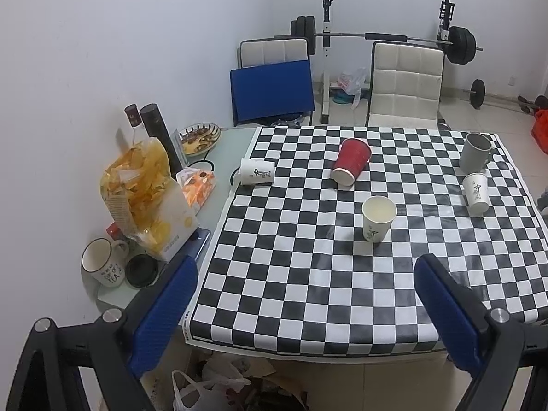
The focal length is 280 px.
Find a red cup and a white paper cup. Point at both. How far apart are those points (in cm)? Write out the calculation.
Red cup: at (351, 157), depth ≈ 72.3 cm
White paper cup: at (377, 218), depth ≈ 56.1 cm
Difference in the image plane ≈ 13.6 cm
Depth difference = 72.3 - 56.1 = 16.2 cm
Total distance = sqrt(difference in the image plane^2 + depth difference^2) = sqrt(13.6^2 + 16.2^2) = 21.2 cm
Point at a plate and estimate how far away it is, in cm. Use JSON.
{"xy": [199, 139], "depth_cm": 91.8}
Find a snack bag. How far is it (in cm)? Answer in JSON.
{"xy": [144, 194], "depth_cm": 48.3}
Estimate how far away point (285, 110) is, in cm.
155.6
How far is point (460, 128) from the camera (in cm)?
215.8
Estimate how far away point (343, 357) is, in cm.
45.7
